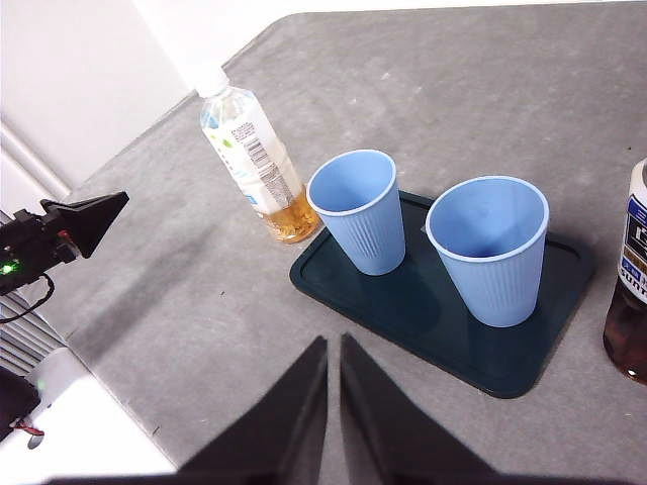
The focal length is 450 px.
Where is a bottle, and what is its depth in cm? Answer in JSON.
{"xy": [235, 123], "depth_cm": 42.3}
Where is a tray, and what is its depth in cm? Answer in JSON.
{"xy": [411, 305], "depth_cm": 42.9}
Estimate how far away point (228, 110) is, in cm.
42.3
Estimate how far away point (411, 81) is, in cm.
67.9
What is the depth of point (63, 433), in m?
0.485
